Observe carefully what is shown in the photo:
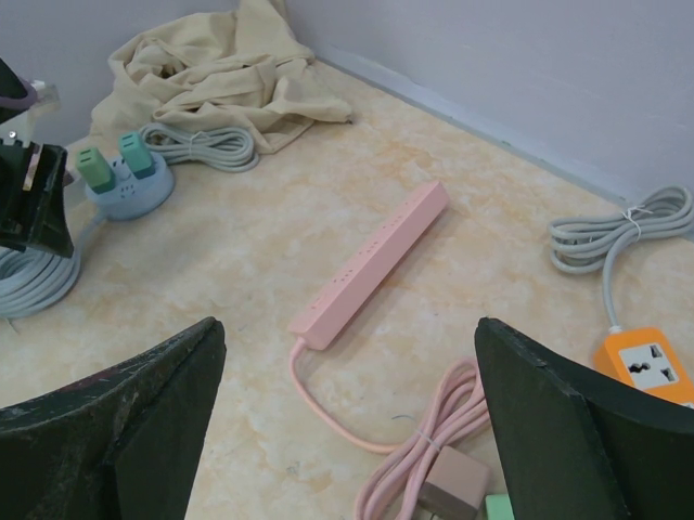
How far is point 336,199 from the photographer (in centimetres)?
58.5

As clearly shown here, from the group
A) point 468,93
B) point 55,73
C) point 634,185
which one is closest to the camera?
point 634,185

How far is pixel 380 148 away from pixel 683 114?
0.344 metres

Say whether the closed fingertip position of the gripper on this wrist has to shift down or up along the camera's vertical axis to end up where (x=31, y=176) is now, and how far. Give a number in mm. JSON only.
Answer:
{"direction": "up", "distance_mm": 100}

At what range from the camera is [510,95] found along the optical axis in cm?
59.1

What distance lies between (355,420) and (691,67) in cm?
43.9

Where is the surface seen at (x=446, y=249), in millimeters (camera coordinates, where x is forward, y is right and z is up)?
(508, 109, 11)

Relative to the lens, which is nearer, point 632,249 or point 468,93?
point 632,249

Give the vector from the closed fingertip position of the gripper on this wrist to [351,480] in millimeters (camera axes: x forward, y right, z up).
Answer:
(224, 2, -155)

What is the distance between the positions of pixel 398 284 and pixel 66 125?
65.3 cm

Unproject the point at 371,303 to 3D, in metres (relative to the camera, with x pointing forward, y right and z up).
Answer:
(0.477, 0.025, -0.045)

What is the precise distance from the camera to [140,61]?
705 mm

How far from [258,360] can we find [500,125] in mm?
441

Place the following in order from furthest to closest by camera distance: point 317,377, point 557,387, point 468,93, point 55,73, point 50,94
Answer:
point 55,73 > point 468,93 > point 50,94 > point 317,377 > point 557,387

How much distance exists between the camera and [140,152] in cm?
60.1

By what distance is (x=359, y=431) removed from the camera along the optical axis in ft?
1.303

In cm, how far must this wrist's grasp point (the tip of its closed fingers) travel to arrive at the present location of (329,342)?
27.9

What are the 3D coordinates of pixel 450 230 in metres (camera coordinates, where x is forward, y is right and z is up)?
(0.524, 0.117, 0.033)

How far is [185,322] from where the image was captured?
49.9cm

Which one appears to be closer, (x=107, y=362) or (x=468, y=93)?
(x=107, y=362)

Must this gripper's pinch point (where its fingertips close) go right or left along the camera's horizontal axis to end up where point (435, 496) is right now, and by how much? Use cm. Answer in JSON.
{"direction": "right", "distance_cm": 6.2}

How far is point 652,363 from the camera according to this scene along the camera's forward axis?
35.3 centimetres

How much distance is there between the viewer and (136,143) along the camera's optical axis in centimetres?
60.0

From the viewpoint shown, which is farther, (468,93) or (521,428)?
(468,93)

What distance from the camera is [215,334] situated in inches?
5.59

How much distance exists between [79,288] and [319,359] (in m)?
0.310

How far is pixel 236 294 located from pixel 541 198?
0.361 metres
